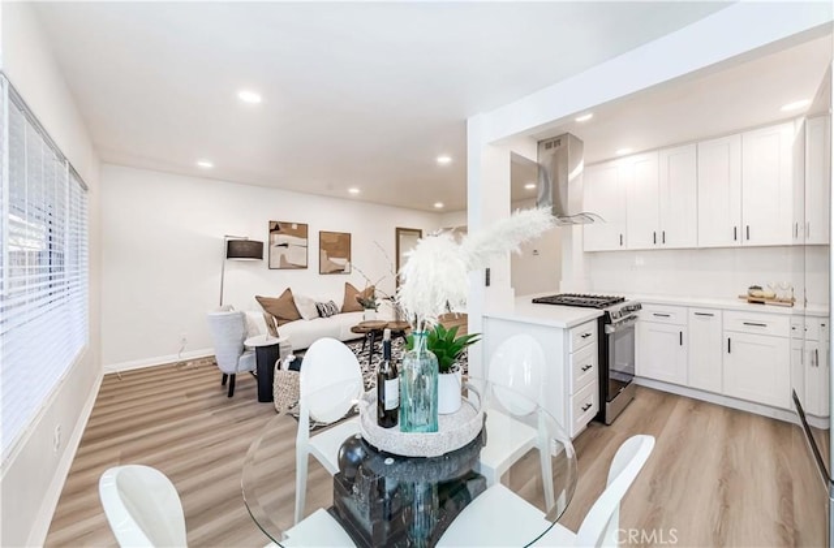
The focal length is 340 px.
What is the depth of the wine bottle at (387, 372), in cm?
130.7
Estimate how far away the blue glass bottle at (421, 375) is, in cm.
123.0
